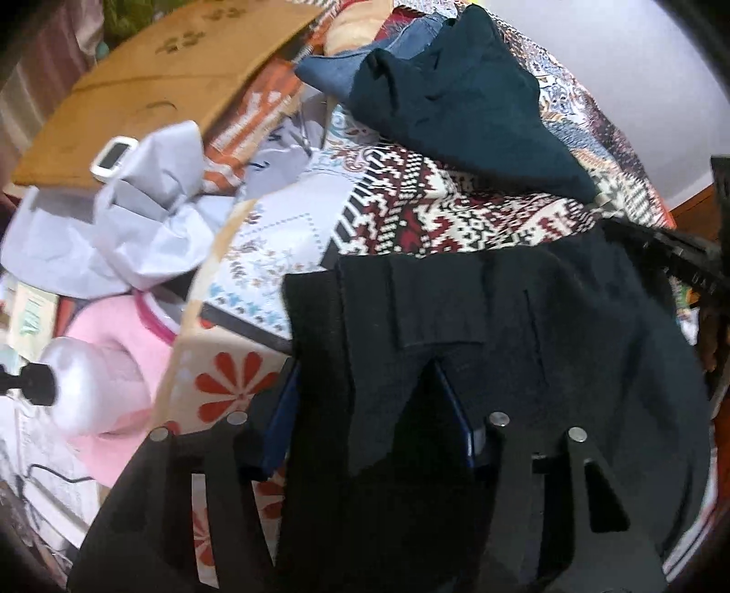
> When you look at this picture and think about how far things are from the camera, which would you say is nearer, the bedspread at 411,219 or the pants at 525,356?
the pants
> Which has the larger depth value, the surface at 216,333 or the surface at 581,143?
the surface at 581,143
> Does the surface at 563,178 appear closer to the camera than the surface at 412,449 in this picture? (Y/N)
N
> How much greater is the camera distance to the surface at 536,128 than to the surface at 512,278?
0.135 meters
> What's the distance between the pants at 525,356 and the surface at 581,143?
0.373 meters
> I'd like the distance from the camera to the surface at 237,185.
0.234 meters
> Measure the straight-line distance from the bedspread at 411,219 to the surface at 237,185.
0.172 meters
